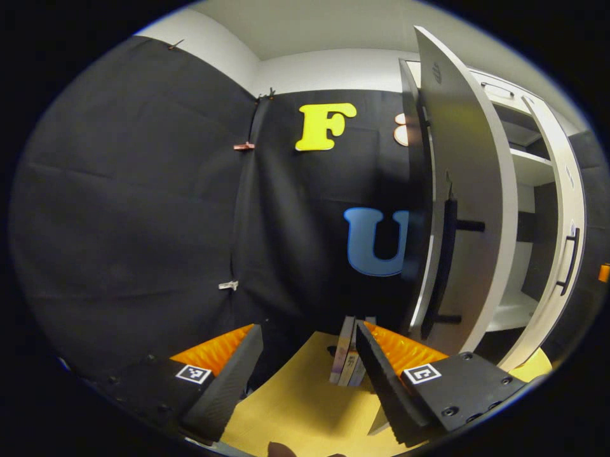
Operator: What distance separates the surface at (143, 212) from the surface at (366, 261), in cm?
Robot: 86
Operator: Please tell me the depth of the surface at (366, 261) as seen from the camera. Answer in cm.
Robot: 83
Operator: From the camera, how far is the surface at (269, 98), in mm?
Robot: 909
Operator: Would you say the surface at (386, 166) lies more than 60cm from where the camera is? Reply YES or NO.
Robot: YES
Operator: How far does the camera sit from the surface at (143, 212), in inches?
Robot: 19
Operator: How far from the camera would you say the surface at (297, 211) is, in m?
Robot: 0.89
